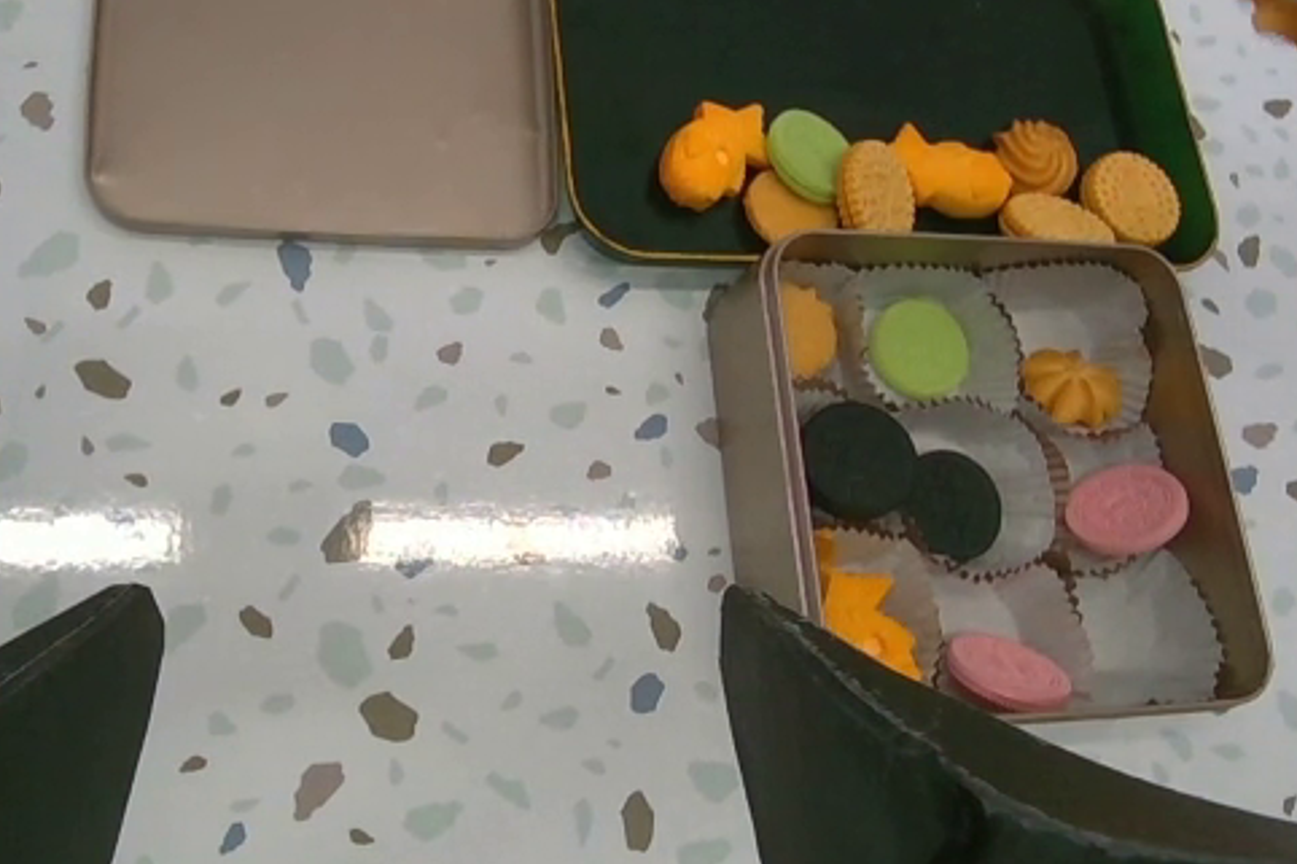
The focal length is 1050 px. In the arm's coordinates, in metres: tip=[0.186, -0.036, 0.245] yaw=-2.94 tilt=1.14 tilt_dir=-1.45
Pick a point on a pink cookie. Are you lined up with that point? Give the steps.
Pink cookie: at (1126, 510)
Spot straight below the gripper: (344, 687)
Error right in the image ~ 0.308 m
Error up in the image ~ 0.070 m
Image right, in the arm's axes = (cos(yaw), sin(yaw)) = (cos(-2.94), sin(-2.94)) = (-0.980, -0.200)
Image up, in the arm's axes = (-sin(yaw), cos(yaw)) = (0.200, -0.980)
Move = error right * image right + error up * image up = 0.308 * (-0.980, -0.200) + 0.070 * (0.200, -0.980) = (-0.288, -0.130) m
New position = tip + move = (0.186, -0.036) + (-0.288, -0.130) = (-0.102, -0.166) m
Length of the move = sqrt((-0.288)**2 + (-0.130)**2) = 0.316 m
Lined up (within 0.02 m)? 0.316 >= 0.02, so no
